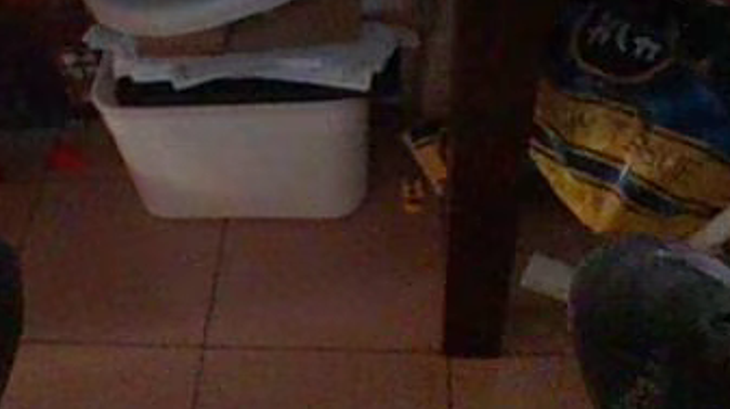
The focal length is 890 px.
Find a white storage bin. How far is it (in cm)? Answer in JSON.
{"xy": [274, 156], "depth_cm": 100.4}
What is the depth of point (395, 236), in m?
1.054
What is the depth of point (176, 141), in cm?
100.2
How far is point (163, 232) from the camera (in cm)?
111.3
